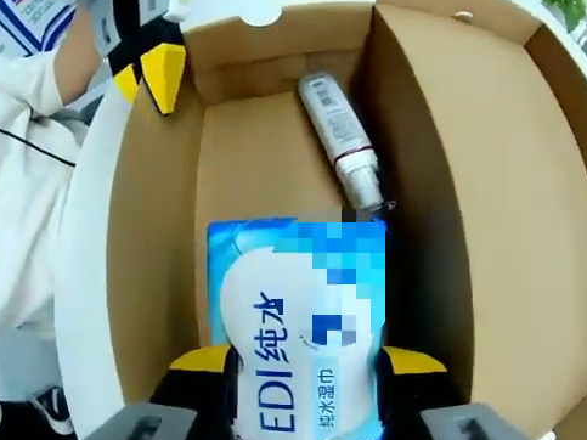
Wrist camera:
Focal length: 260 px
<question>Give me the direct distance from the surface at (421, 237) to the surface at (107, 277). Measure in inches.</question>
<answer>6.2 inches or so.</answer>
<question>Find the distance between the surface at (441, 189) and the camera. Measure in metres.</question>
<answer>Somewhere near 0.096 metres.</answer>
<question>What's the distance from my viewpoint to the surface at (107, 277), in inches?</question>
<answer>The camera is 3.9 inches from the surface at (107, 277).</answer>
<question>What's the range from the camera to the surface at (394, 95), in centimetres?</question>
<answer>Roughly 13.1 centimetres.</answer>
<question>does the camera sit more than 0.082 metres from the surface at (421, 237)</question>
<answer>yes</answer>
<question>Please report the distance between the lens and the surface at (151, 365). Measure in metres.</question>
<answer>Estimated at 0.115 metres.</answer>
